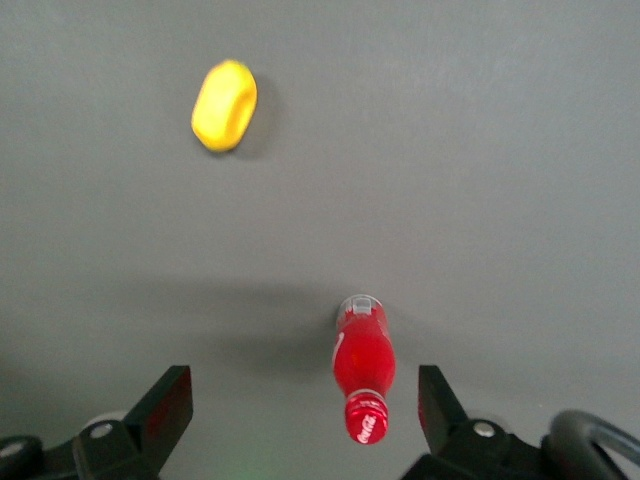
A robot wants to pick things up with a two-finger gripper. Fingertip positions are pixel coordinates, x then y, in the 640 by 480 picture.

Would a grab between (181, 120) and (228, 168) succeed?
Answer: No

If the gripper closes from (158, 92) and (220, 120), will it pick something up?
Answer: No

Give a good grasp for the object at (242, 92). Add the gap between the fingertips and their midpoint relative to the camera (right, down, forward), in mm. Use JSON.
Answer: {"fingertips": [[197, 96], [259, 122]], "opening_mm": 64, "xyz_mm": [-92, -126, 368]}

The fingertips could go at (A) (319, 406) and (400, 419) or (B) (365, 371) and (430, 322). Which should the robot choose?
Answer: A

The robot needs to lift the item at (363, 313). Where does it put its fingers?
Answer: [[327, 390], [400, 383]]

